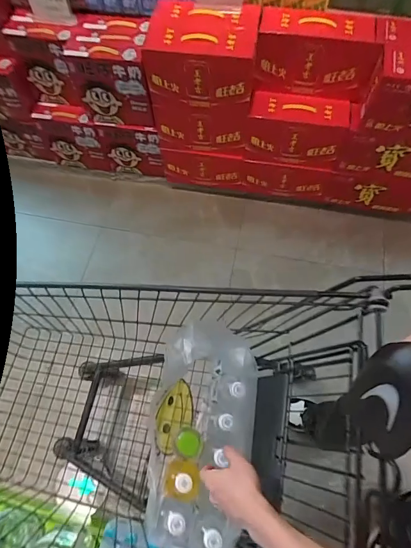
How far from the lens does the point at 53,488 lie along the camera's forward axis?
788mm

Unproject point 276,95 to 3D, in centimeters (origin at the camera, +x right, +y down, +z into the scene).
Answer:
(23.8, -59.3, 119.6)

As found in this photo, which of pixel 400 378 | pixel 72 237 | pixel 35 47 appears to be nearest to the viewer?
pixel 400 378

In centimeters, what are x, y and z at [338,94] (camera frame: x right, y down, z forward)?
(43.2, -58.1, 116.3)

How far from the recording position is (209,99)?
115.1 centimetres

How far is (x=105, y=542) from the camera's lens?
3.034 feet

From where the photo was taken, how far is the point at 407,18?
1.027 m

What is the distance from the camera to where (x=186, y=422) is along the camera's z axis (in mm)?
864

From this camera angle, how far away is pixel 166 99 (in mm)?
1179

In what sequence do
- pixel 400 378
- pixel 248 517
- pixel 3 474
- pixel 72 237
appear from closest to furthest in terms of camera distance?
1. pixel 400 378
2. pixel 248 517
3. pixel 3 474
4. pixel 72 237

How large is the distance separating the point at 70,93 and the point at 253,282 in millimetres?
1023

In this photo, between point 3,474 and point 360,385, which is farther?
point 3,474

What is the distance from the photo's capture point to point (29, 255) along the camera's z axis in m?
1.532

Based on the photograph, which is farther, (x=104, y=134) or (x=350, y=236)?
(x=350, y=236)

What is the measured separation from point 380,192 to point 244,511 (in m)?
1.278

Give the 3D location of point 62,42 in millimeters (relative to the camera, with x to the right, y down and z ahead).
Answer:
(-451, -730, 1134)

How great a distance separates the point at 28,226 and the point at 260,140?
1003 mm

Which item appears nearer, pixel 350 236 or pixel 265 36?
pixel 265 36

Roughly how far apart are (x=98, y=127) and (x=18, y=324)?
83.8 centimetres

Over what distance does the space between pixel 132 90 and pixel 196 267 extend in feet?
2.293

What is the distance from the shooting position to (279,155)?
1.308 metres

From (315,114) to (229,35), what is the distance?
14.98 inches

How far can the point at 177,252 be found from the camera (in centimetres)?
150.0
